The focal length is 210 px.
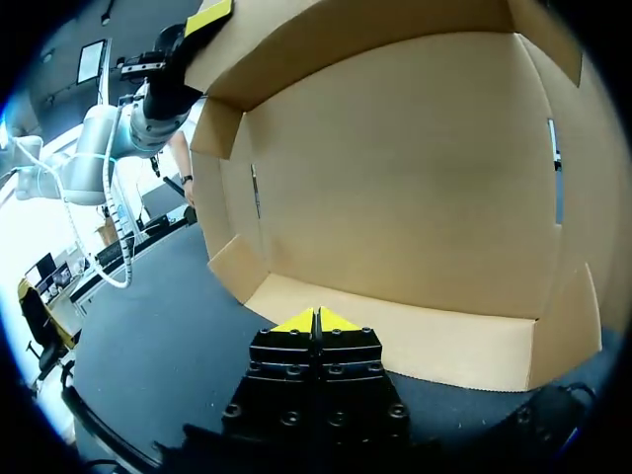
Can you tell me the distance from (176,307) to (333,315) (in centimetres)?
15.8

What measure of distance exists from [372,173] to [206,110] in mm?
142

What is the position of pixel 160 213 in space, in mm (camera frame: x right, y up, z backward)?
(-2124, 316, -2206)

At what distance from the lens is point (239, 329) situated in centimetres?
12.4

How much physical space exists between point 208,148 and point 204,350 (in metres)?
0.155

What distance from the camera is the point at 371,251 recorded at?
0.128 m

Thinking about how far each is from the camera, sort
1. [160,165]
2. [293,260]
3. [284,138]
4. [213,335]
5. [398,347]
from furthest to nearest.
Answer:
1. [160,165]
2. [293,260]
3. [284,138]
4. [213,335]
5. [398,347]

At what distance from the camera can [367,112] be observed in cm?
10.3

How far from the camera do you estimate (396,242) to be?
0.116 metres

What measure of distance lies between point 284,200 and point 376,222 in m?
0.077

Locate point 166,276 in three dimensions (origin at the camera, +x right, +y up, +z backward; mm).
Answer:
(-221, -56, -240)

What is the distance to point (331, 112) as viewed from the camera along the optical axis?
0.382ft

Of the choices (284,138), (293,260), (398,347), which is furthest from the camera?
(293,260)

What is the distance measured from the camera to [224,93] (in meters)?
0.124

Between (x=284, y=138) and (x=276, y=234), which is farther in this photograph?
(x=276, y=234)

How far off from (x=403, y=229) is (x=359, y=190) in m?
0.035

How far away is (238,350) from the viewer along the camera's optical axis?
106mm

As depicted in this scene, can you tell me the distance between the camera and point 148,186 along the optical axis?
2.168 meters

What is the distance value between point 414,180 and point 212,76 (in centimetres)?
15.4

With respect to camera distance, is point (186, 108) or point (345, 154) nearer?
point (345, 154)

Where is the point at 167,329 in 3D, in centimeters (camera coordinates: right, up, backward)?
(-12.8, -7.8, -13.0)

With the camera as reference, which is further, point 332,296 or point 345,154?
point 332,296

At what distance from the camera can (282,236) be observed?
175 mm
